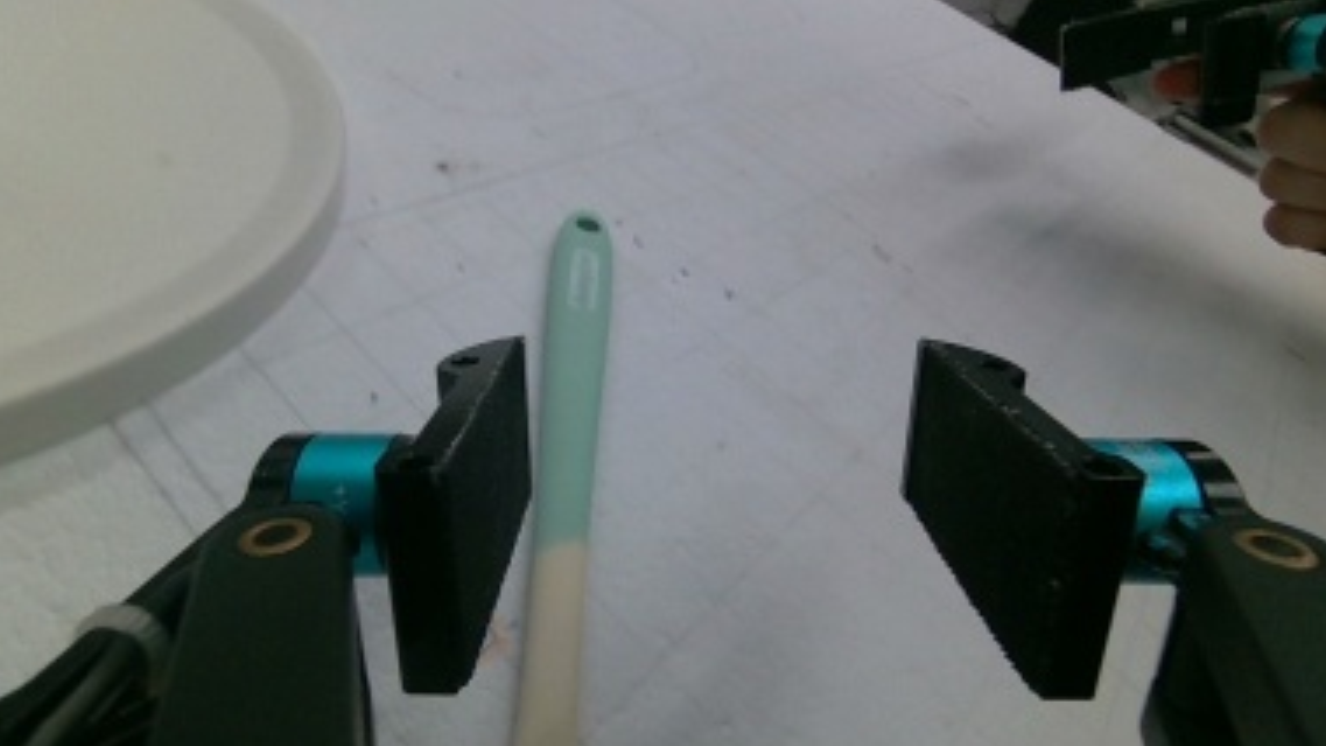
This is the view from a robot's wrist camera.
Any idea how wide the mint-green utensil handle at (579, 309) is, in millimetres?
The real-world width of the mint-green utensil handle at (579, 309) is close to 12mm.
Estimate depth: the mint-green utensil handle at (579, 309). Report lengths in millimetres.
The range from the camera to the mint-green utensil handle at (579, 309) is 185mm.
